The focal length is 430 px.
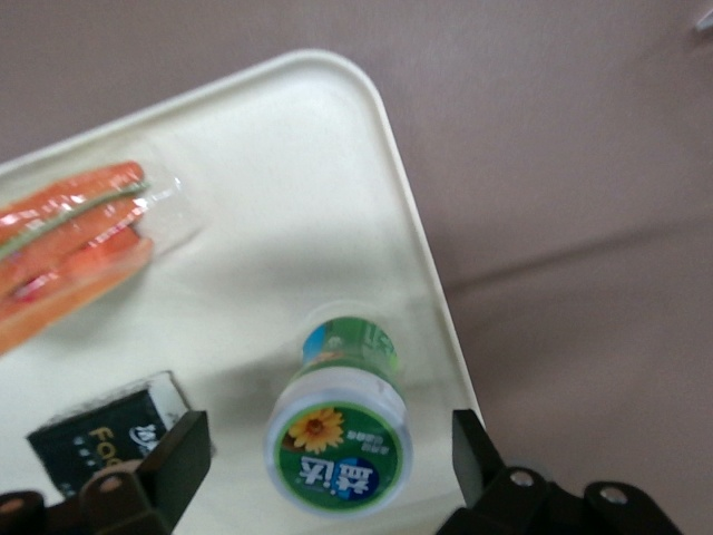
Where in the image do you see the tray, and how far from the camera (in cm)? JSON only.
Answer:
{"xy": [290, 201], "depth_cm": 21.4}

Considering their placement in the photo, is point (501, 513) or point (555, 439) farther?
point (555, 439)

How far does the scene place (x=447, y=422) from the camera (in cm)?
23.7

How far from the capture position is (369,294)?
223mm

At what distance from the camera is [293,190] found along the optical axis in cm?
21.3

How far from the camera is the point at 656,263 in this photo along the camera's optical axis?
0.219 meters

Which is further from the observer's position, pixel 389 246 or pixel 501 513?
pixel 389 246

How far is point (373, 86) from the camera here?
0.203 m

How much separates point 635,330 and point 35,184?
31.6 cm

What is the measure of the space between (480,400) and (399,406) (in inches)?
3.99

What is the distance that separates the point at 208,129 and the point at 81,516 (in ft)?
0.552

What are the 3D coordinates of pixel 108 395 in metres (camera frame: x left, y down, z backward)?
(0.136, 0.068, -0.229)

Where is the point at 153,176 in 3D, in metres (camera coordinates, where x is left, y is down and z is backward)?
(0.103, -0.046, -0.212)

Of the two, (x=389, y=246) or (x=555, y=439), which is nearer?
(x=389, y=246)

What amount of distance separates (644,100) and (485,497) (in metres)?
0.201

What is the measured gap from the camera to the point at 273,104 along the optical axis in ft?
0.668

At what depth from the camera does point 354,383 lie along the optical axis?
15.1 centimetres

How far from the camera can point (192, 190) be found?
0.213 m
